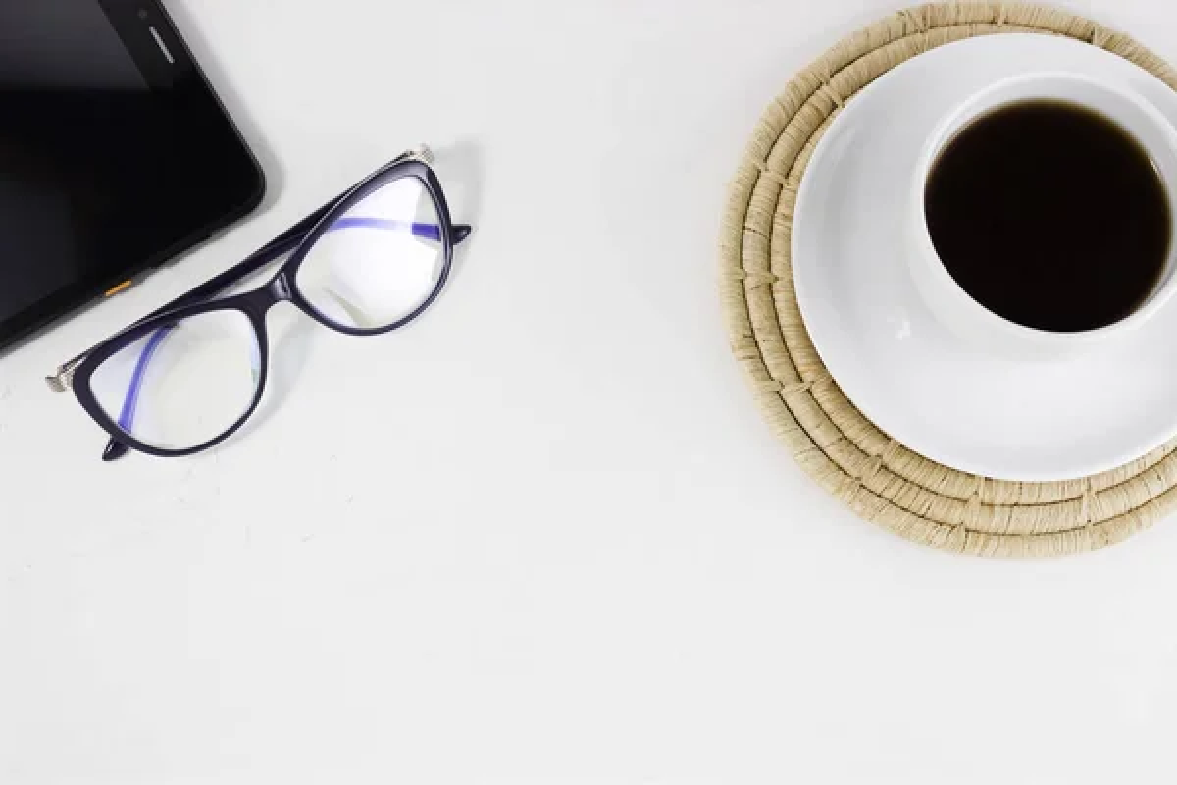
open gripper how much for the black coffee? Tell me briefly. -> For the black coffee, the width is 7.1 centimeters.
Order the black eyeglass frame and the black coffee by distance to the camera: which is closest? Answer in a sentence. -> The black eyeglass frame and the black coffee differ in depth, and the closer of them is the black coffee.
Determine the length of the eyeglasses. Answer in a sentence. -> Judging from the image, the eyeglasses are about 14.0 centimeters long.
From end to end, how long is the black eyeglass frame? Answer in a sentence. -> Along its longest axis, the black eyeglass frame measures 14.1 centimeters.
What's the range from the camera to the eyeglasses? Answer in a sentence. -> The z-distance from the camera to the eyeglasses is 57.9 centimeters.
